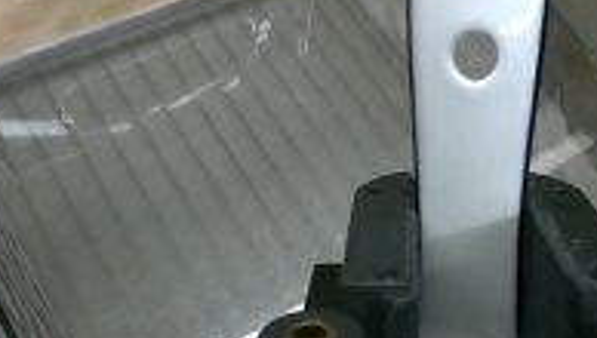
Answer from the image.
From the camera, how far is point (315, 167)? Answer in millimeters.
232 mm.

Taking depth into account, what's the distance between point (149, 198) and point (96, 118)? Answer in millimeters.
35 mm.

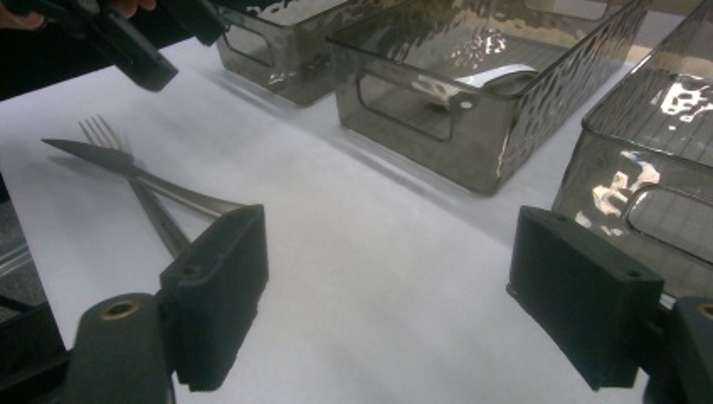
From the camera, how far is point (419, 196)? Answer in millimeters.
255 mm.

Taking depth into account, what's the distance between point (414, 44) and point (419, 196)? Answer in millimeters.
175 mm.

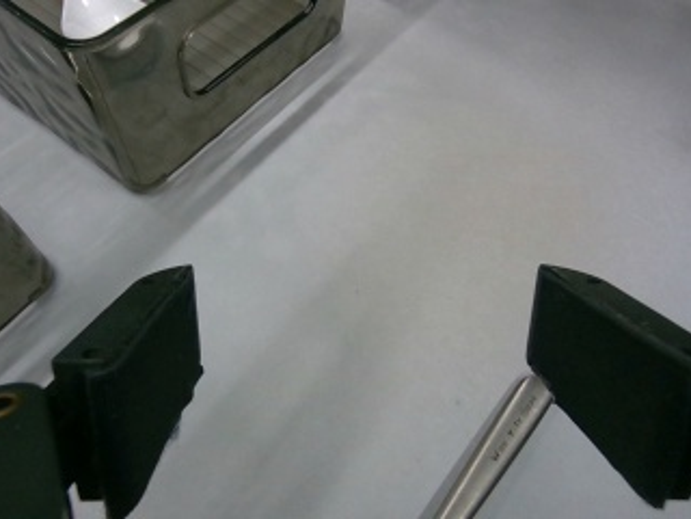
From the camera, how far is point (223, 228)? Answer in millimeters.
195 mm.

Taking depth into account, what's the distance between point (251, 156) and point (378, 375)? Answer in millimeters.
113 mm.

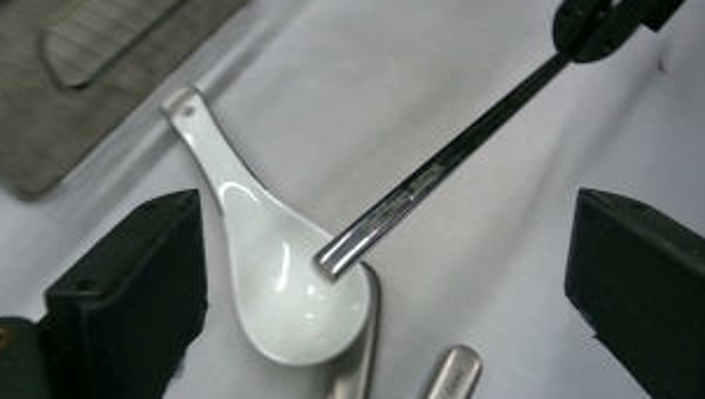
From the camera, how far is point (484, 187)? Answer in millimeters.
209 mm.

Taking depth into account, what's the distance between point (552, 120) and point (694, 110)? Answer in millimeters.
72 mm.

